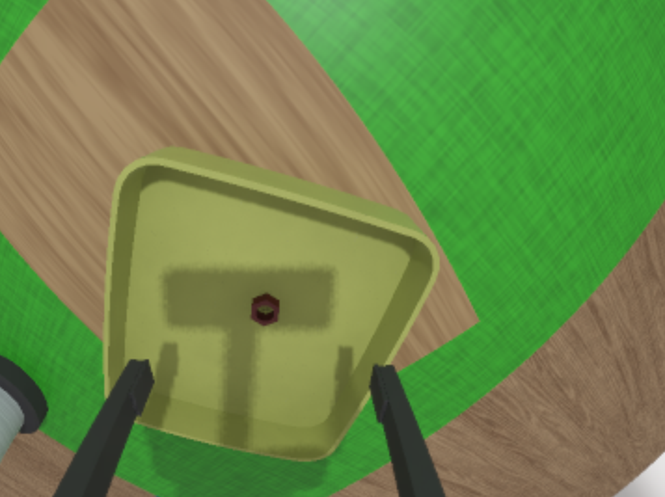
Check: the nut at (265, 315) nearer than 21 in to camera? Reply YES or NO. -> YES.
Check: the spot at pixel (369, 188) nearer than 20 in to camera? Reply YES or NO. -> YES.
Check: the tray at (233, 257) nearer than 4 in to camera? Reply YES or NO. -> NO.
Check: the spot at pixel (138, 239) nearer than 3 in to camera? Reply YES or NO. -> NO.
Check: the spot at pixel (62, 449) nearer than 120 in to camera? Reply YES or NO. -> YES.
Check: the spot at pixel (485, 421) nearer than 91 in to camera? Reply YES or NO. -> YES.
